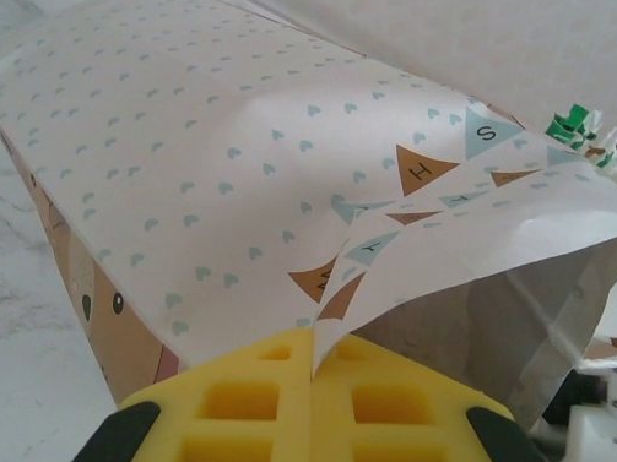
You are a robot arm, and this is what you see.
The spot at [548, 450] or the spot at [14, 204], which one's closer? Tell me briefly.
The spot at [548, 450], by the look of it.
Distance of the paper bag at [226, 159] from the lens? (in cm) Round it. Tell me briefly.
Around 15 cm.
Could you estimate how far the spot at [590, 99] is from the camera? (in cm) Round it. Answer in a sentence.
Its depth is about 73 cm.
